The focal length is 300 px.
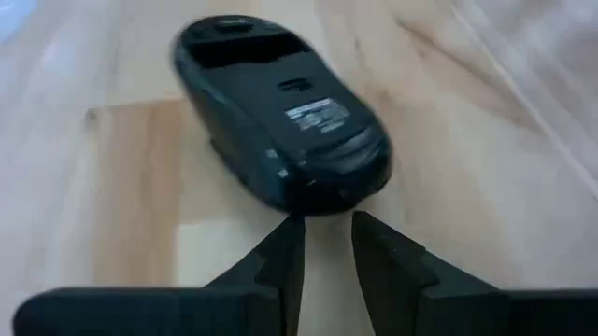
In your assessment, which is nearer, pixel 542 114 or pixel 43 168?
pixel 43 168

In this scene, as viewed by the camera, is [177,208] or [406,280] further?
[177,208]

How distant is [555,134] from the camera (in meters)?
0.157

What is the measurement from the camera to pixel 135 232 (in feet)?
0.387

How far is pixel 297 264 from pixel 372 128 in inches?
2.09

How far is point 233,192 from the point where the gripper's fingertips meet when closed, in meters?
0.045

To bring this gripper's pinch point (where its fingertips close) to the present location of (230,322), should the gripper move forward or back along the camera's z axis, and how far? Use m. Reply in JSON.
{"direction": "back", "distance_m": 0.074}

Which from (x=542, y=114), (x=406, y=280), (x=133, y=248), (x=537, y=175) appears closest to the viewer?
(x=406, y=280)

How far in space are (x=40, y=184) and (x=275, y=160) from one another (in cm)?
10.9

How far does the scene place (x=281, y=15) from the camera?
20.3 cm

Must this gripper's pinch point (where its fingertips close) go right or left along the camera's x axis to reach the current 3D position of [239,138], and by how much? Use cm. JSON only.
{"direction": "left", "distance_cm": 3.1}

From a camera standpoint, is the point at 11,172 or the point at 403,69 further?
the point at 403,69

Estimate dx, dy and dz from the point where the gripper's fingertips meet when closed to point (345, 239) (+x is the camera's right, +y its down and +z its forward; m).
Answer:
(0.007, 0.008, 0.011)

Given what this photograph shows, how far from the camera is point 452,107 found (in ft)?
0.536

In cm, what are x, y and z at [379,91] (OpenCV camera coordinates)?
(4.3, -4.5, 16.8)

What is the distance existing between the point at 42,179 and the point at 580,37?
0.325 metres

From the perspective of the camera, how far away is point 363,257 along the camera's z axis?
0.091 m

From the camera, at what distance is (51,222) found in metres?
0.119

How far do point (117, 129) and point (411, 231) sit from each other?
5.64 inches

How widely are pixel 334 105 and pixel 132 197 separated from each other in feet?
0.300

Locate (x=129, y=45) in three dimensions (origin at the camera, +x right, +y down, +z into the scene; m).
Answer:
(-0.103, -0.076, 0.180)

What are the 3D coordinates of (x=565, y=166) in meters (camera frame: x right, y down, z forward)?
(0.129, -0.002, 0.146)

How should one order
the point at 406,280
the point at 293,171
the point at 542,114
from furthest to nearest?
the point at 542,114 > the point at 293,171 > the point at 406,280

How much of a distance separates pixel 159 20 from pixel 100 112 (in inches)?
3.25

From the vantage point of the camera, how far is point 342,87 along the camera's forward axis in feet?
0.381

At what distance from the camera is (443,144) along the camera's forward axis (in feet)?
0.491

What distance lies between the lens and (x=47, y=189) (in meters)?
0.126
